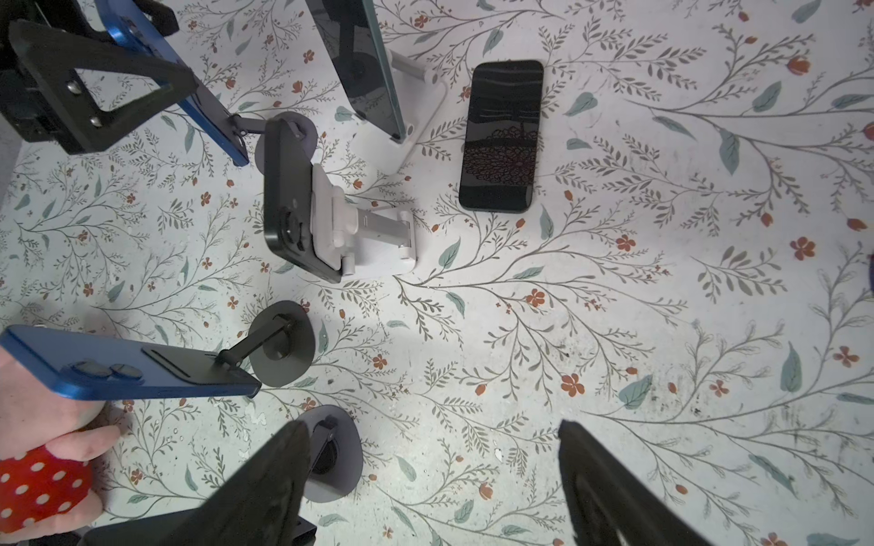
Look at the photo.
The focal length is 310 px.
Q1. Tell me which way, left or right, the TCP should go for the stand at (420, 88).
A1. left

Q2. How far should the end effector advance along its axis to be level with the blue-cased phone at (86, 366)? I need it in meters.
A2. 0.065

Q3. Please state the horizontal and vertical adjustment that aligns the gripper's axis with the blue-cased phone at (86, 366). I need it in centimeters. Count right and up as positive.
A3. (-18.7, -3.3)

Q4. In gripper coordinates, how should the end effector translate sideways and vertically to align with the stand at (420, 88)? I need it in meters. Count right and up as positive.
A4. (-0.011, 0.099)

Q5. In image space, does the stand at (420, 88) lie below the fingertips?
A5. no

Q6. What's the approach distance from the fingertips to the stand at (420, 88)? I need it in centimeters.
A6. 31.4

